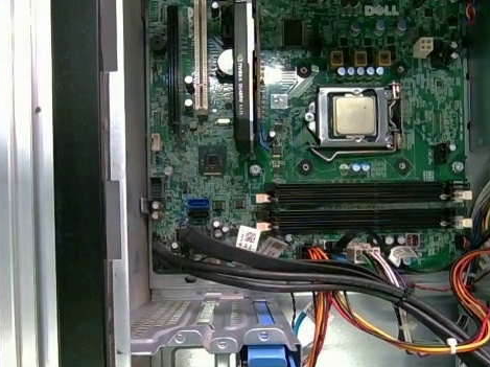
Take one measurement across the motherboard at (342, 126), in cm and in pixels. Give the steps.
True span ≈ 24.4 cm
Opposite edges: (149, 126), (465, 126)
Span in the image = 465 - 149 = 316 px
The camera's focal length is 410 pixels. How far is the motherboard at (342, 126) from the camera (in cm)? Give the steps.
Depth = focal length * true span / span in the image = 410 * 24.4 / 316 = 31.7 cm
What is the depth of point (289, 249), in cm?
31.4
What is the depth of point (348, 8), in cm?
31.6
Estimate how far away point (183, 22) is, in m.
0.312
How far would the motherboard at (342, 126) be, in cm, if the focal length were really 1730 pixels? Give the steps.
Depth = focal length * true span / span in the image = 1730 * 24.4 / 316 = 133.6 cm
